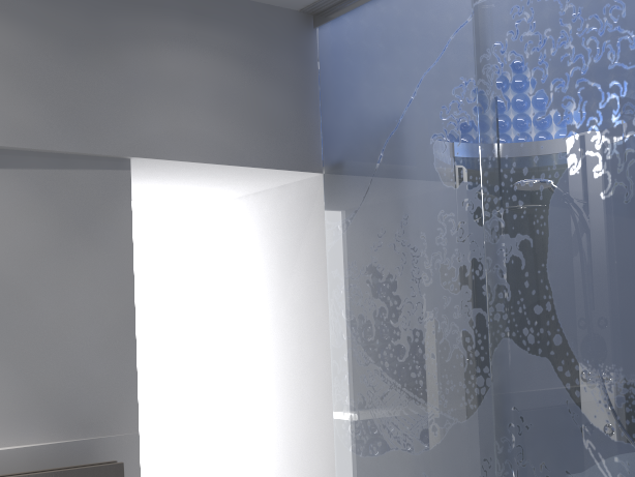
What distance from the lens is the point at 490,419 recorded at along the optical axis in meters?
3.34

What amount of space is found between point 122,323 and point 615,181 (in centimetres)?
193

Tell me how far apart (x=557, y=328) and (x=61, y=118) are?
2.00 m

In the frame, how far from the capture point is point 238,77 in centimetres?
405

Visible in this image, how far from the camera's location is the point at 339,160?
4.14 m

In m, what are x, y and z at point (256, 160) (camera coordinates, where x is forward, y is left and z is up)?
(4.06, 0.27, 0.34)

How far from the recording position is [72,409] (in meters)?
3.48

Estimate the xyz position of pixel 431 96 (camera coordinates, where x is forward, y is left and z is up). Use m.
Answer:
(3.65, -0.45, 0.56)

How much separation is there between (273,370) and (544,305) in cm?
184

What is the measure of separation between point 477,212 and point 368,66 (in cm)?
93

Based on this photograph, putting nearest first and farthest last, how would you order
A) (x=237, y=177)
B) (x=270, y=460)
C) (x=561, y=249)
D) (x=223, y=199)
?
(x=561, y=249) → (x=237, y=177) → (x=270, y=460) → (x=223, y=199)

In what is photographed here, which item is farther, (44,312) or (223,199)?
(223,199)

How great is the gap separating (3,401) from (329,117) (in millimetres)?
1883

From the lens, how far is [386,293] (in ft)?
12.6

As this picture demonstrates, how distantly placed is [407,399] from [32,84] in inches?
75.4

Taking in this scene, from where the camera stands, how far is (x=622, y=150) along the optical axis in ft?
9.47

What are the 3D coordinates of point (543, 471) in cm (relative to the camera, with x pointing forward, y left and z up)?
(310, -77, -80)

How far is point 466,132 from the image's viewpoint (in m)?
3.49

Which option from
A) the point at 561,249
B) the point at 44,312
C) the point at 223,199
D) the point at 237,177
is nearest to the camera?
the point at 561,249

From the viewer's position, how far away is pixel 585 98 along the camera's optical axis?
9.87 feet

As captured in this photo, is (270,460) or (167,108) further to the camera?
(270,460)

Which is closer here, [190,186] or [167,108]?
[167,108]

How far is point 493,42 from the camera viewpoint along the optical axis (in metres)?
3.35
